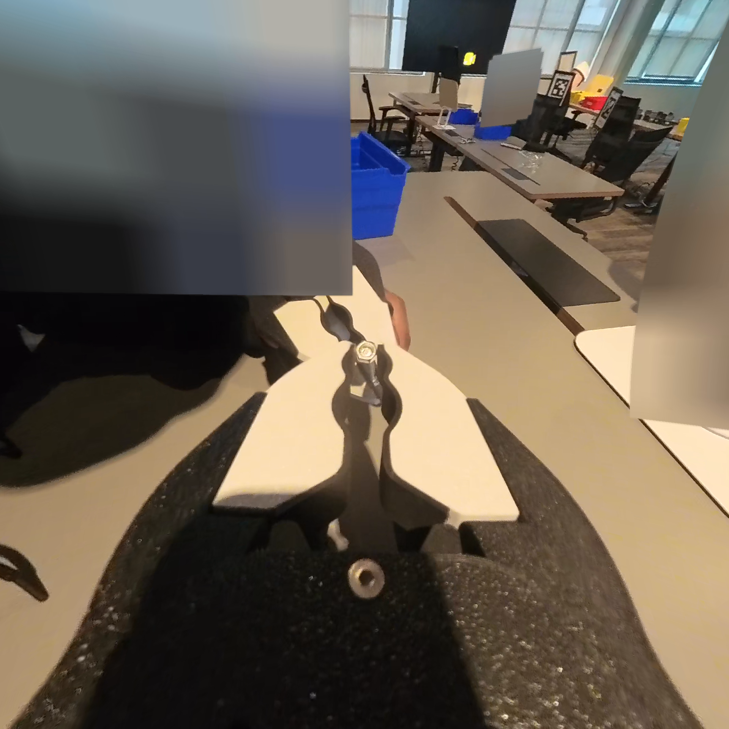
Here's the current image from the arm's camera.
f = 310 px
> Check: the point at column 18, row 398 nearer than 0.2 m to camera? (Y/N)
N.
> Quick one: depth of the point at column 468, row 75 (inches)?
166.8 in.
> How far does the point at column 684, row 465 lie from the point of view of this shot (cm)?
25.1 cm.
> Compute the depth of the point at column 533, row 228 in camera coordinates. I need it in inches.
21.7 in.
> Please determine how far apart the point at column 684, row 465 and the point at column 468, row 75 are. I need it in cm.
583.1 cm.
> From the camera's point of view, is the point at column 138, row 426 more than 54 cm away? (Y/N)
N.
